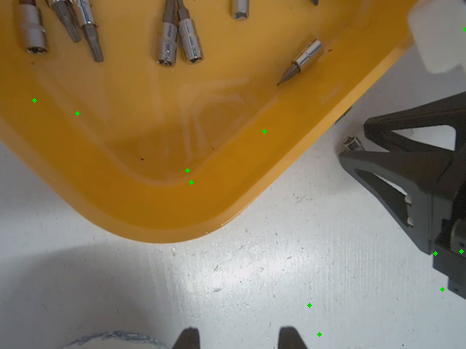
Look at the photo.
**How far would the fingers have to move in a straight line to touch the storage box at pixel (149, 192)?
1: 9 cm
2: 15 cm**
1

